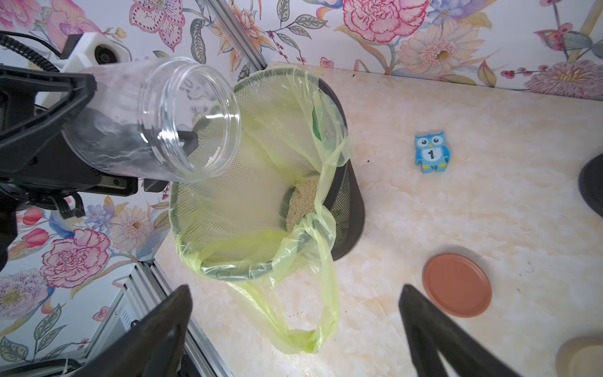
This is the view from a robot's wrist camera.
Estimate the left/right move needed to align the gripper with the moldy rice at (302, 202). (in cm) Return JSON. Use signs: + is left.
Answer:
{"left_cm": -1.3}
left or right of the jaws: the yellow-green bag at (267, 261)
Return JSON.
Answer:
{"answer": "left"}
depth of the yellow-green bag at (267, 261)
(in cm) Return JSON.
Answer:
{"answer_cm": 17.8}
How far does the moldy rice at (302, 202) lie from the point of view of this shot, in cm? Return JSON.
Answer:
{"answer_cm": 44.6}
